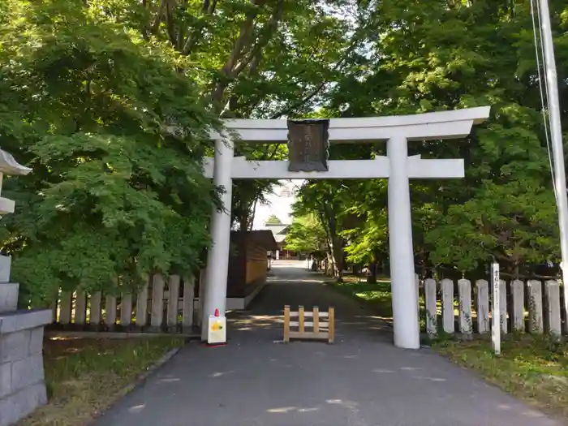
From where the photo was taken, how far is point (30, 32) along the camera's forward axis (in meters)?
6.88

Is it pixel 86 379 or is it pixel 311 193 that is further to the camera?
pixel 311 193

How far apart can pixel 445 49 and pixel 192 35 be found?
6.48m

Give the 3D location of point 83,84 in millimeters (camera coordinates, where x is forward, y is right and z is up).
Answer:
(7996, -3554, 2269)

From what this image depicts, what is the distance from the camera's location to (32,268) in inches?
250

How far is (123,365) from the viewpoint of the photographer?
7.04m

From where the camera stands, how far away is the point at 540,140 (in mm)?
10594

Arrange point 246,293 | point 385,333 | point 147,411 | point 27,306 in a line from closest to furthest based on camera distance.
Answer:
point 147,411, point 27,306, point 385,333, point 246,293

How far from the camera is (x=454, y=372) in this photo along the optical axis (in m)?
7.07

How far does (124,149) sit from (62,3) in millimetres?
2588

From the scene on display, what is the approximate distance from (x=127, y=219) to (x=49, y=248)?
146cm

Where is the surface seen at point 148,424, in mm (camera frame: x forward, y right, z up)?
(4738, -1417, -2221)

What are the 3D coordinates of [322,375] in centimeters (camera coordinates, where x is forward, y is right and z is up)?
(683, 58, -245)

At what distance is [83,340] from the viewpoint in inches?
376

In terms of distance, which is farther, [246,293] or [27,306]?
[246,293]

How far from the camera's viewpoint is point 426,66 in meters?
11.1

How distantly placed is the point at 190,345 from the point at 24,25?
642cm

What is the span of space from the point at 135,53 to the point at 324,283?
24.6 m

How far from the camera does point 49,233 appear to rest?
6758 millimetres

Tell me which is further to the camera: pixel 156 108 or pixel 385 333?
pixel 385 333

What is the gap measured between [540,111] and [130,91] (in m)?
9.48

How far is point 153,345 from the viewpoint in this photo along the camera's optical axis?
8.84 m

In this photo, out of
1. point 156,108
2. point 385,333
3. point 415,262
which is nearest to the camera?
point 156,108
